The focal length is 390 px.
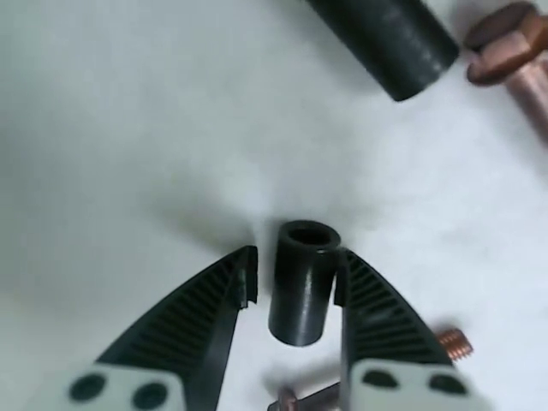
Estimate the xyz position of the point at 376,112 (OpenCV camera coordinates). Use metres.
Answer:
(0.024, -0.023, 0.097)

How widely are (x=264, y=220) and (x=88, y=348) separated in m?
0.081

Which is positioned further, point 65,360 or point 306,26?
point 65,360

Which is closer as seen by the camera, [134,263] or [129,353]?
[129,353]

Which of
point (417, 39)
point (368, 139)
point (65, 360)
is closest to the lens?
point (417, 39)

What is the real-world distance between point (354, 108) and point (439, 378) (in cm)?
6.3

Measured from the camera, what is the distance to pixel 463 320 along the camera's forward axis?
0.124m

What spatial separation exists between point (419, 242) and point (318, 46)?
0.202 feet

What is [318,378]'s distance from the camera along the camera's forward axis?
0.453ft

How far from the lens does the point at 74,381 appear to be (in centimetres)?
7.5

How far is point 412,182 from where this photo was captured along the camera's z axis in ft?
0.343

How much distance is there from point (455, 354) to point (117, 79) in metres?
0.127

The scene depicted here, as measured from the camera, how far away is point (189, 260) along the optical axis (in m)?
0.118

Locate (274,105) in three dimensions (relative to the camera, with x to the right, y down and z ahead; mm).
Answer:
(-2, -25, 97)

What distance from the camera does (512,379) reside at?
135 millimetres

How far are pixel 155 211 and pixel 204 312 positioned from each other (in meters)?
0.033

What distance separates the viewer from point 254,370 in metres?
0.137

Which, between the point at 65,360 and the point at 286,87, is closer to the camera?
the point at 286,87

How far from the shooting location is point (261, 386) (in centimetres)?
14.1

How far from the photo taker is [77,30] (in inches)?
3.59

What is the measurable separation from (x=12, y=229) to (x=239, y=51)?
86 millimetres

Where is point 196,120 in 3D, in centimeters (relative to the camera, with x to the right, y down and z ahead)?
(-2.2, -2.2, 9.9)

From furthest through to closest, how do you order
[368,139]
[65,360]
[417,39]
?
[65,360], [368,139], [417,39]
